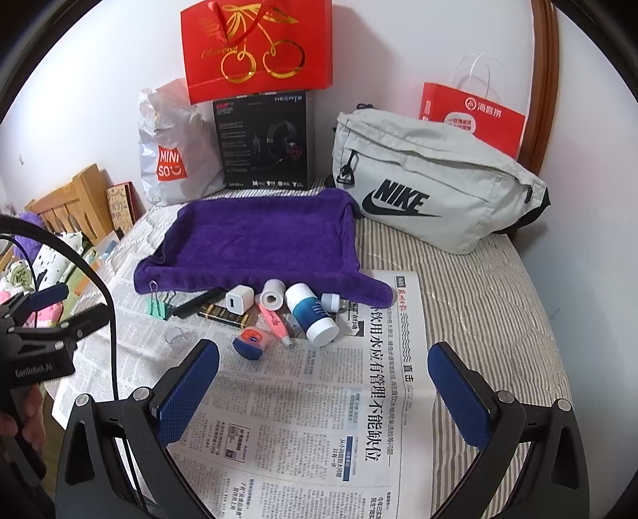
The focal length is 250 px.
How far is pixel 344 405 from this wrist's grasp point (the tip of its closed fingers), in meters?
0.14

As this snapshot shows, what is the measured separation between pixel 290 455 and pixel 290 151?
1.725 feet

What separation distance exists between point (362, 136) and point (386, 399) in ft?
1.34

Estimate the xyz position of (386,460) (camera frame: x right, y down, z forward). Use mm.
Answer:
(61, 185, 182)

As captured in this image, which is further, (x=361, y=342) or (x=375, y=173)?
(x=375, y=173)

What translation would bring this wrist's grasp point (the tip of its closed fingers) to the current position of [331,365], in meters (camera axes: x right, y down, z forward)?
(0.007, 0.068, 0.131)

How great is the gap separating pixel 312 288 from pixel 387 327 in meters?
0.11

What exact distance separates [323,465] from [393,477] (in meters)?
0.07

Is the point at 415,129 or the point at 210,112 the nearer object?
the point at 415,129

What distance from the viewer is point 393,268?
372mm

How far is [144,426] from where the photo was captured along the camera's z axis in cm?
4.6

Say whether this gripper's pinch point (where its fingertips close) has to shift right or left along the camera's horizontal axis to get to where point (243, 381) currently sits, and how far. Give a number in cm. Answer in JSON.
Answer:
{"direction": "left", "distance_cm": 9.0}

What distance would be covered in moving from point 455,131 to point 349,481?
0.51 metres

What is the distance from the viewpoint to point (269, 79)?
359 millimetres

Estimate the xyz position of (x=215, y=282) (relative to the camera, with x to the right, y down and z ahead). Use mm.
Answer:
(-153, 16, 322)

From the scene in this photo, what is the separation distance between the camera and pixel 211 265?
14.54 inches

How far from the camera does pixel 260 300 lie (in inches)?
11.54

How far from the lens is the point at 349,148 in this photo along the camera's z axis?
40.4cm

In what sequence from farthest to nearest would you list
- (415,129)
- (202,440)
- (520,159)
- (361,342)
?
1. (520,159)
2. (415,129)
3. (361,342)
4. (202,440)

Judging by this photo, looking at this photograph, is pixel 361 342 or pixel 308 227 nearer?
pixel 361 342

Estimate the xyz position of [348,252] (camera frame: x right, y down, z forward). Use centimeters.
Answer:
(3.4, -2.7, 34.4)

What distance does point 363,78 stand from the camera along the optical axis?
419mm

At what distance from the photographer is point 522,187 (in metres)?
0.30

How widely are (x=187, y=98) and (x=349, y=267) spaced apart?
1.680 ft

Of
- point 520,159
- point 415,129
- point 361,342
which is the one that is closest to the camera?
point 361,342

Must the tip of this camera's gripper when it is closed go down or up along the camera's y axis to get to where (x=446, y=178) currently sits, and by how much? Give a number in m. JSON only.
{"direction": "up", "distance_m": 0.185}

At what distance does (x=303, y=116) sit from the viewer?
421 millimetres
